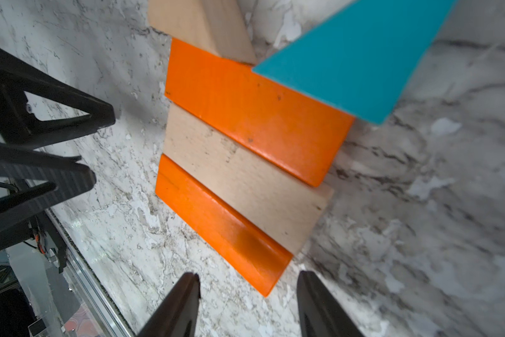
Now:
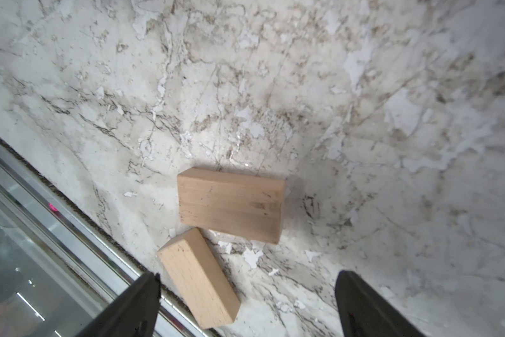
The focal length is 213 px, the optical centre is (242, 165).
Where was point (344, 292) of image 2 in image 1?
on the gripper
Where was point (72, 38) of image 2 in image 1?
[115, 227]
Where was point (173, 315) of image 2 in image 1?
out of view
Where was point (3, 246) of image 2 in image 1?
[81, 311]
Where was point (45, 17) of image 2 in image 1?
[101, 209]
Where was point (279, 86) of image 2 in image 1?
[224, 318]
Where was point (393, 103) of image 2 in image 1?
out of view
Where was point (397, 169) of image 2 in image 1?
out of view
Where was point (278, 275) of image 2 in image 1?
out of view
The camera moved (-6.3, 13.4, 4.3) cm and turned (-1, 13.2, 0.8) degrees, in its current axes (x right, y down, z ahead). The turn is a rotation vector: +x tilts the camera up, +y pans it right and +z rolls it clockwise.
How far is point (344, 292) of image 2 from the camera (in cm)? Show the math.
In image 1: it moves with the camera, so can't triangulate
Depth ≈ 8.4 cm
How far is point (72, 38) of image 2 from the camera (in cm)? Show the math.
In image 1: (115, 227)
Lens distortion: small, but non-square pixels can throw off triangulation
Depth ≈ 13.7 cm
